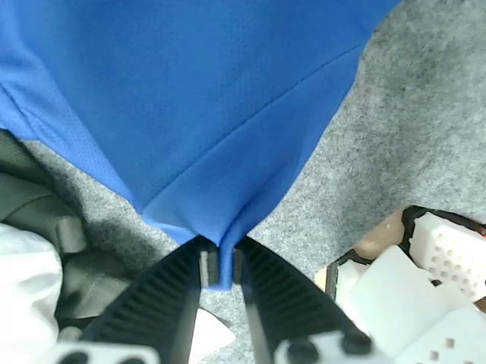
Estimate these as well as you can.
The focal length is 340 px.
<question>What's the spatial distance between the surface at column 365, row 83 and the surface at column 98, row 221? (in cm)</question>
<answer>roughly 15.0 cm</answer>
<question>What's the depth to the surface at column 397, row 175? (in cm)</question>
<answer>roughly 19.6 cm</answer>
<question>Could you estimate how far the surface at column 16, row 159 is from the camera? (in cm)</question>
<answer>roughly 14.9 cm</answer>
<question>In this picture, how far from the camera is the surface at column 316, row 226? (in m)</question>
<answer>roughly 0.200 m</answer>
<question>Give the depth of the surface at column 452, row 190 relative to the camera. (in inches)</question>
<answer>roughly 8.2 in</answer>
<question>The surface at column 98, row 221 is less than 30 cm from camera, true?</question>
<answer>yes</answer>
